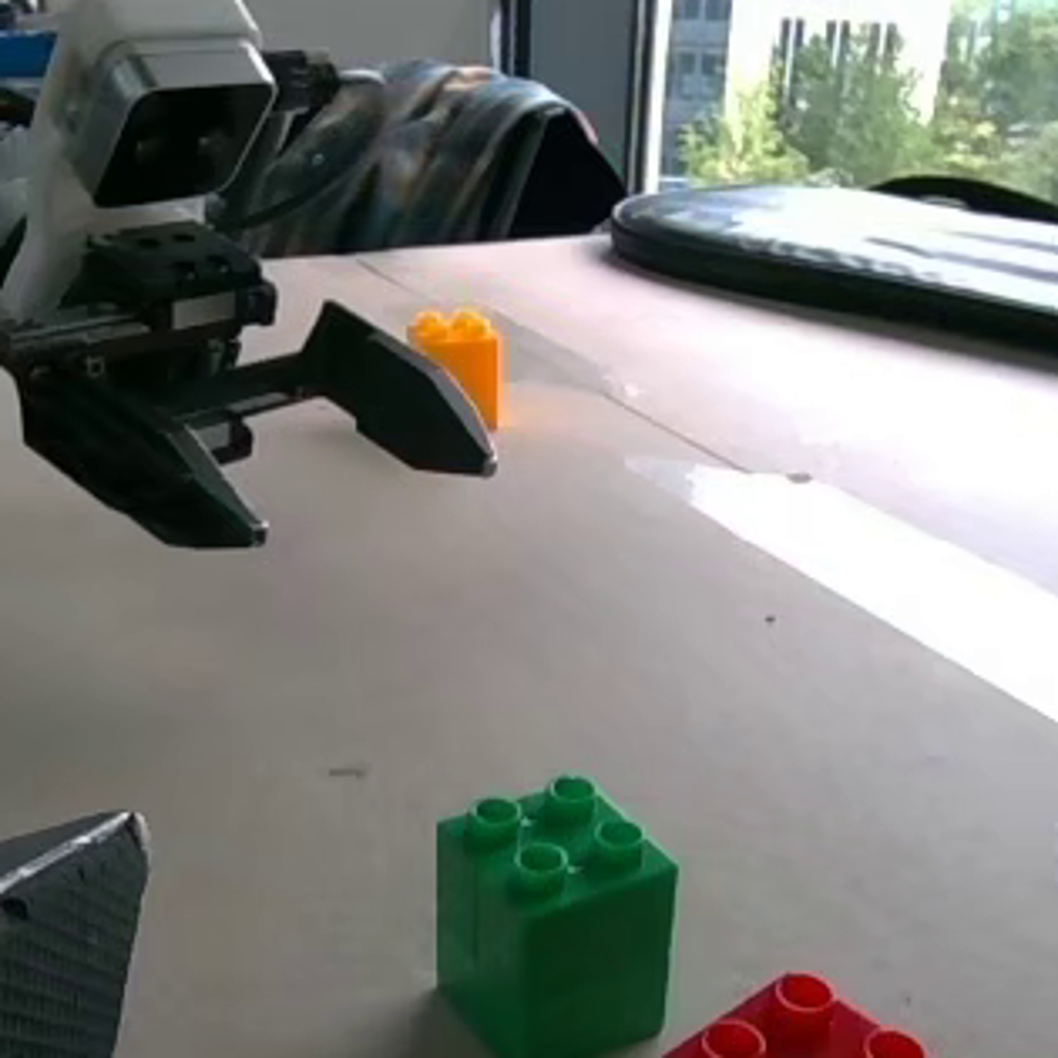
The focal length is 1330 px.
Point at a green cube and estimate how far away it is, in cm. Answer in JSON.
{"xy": [552, 885], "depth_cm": 21.9}
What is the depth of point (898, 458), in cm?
51.5
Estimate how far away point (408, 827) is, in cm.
29.6
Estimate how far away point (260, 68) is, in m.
0.30
